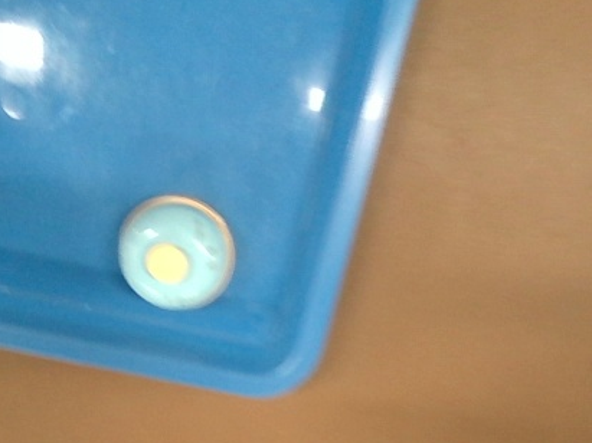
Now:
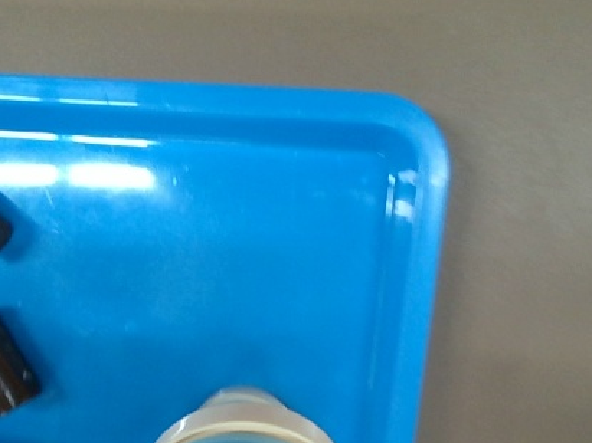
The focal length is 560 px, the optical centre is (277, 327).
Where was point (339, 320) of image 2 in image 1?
[285, 136]
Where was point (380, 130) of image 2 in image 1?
out of view
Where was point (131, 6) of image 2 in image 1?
out of view
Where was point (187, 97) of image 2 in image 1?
out of view
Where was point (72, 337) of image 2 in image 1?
out of view
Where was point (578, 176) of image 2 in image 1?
[520, 30]
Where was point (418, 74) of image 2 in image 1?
out of view
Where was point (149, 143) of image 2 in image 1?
out of view
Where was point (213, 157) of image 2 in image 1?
out of view
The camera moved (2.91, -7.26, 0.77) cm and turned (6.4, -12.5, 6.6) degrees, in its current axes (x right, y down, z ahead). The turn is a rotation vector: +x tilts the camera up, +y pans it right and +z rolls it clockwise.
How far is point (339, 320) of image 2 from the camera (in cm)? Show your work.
In image 1: (285, 136)
Lens distortion: small
Corrected for the turn = (285, 136) rotated by (-6.4, 12.5, -6.6) degrees = (389, 193)
Parallax in y = 193 - 320 = -127 px
Pixels from centre = 193 - 327 = -134 px
Depth = (focal length * move down - pixels from centre * move ahead) / parallax = (560 * (-7.26) - (-134) * 0.77) / (-127) = (-4065.6 - (-103.18)) / (-127) = -3962.42 / (-127) = 31.2 cm
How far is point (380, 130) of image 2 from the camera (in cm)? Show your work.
In image 1: out of view, so can't triangulate
Depth ≈ 26.4 cm
